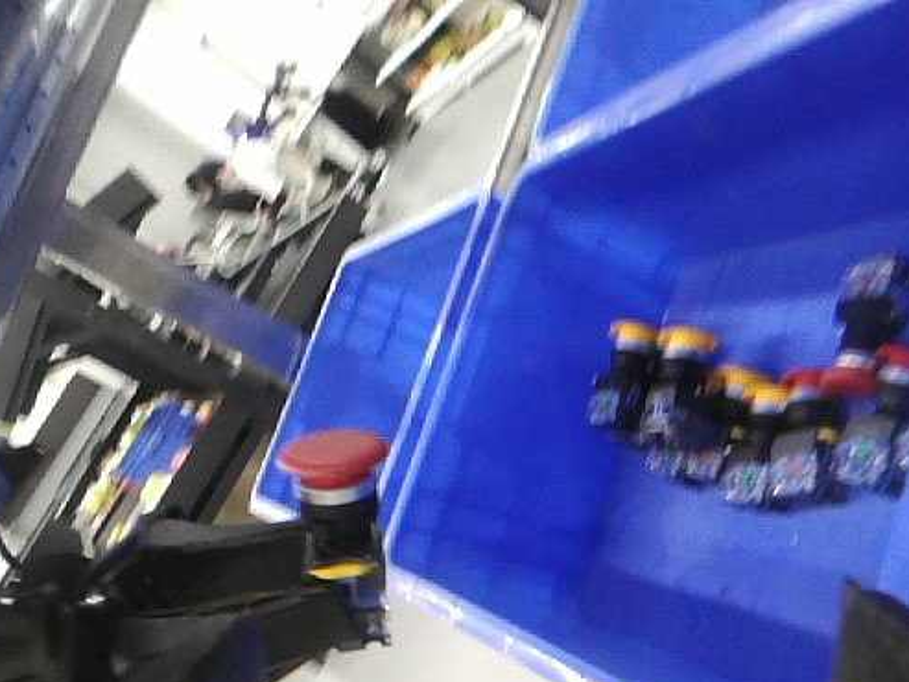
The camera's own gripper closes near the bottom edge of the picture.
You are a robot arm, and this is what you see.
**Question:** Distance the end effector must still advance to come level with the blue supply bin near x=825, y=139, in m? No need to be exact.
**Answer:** Looks like 0.41 m.

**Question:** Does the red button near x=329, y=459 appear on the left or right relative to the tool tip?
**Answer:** Hmm, left.

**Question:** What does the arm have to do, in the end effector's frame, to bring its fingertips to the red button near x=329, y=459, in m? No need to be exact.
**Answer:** Measured from the fingertips in gripper coordinates, the red button near x=329, y=459 lies 0.08 m to the left, 0.05 m down and 0.19 m forward.

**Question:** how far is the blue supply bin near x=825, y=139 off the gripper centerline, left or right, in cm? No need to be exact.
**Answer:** 15 cm to the right to line up with the blue supply bin near x=825, y=139.

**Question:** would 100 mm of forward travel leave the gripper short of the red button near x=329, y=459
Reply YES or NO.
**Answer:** YES.

